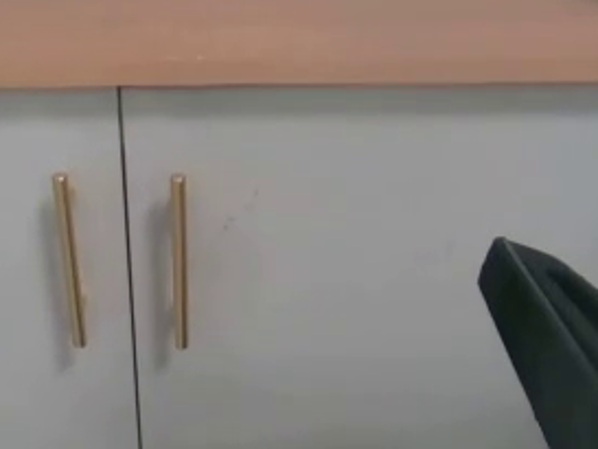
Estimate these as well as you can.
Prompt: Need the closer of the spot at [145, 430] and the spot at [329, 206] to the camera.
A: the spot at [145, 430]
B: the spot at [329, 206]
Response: B

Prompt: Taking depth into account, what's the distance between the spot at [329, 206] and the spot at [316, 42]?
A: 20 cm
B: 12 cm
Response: B

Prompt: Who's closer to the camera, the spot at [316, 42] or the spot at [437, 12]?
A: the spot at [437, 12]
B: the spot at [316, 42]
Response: B

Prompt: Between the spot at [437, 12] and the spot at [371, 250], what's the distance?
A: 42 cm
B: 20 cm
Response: B

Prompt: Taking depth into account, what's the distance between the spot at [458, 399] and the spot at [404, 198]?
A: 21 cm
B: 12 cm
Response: A

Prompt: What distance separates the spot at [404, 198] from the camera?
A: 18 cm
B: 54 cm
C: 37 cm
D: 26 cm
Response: B

